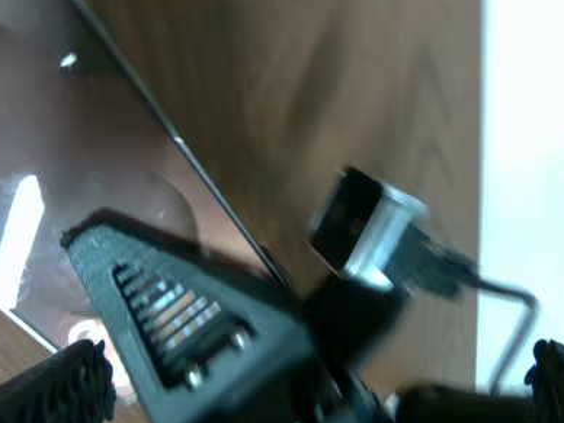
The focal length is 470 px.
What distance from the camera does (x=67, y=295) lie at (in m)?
0.164

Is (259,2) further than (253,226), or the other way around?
(253,226)

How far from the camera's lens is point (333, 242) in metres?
0.194

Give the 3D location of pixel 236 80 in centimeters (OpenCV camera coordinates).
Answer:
(-2.8, -8.3, 30.1)

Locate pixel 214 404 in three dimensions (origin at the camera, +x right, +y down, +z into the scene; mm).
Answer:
(-22, 65, 164)

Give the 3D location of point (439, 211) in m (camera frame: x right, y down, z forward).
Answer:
(0.185, 0.000, 0.537)

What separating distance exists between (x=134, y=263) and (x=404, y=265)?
10.0cm

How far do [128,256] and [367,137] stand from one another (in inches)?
11.23

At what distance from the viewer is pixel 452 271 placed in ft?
0.634

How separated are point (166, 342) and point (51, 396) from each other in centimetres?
8.5

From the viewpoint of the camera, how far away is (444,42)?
41.7 cm

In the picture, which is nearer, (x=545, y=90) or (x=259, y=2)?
(x=259, y=2)

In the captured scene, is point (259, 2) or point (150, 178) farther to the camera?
point (259, 2)

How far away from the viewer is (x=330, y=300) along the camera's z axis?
0.631ft

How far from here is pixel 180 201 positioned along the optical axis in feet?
0.535

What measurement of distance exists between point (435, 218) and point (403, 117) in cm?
16.5

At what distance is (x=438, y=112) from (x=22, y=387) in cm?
44.7

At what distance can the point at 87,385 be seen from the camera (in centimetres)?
9.1

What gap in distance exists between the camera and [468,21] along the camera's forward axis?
0.427 meters

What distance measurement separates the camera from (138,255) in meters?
0.156

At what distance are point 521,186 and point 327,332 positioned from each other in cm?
44.0

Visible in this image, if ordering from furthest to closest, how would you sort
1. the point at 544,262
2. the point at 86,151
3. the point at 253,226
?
1. the point at 544,262
2. the point at 253,226
3. the point at 86,151

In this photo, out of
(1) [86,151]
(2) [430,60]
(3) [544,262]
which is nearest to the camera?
(1) [86,151]
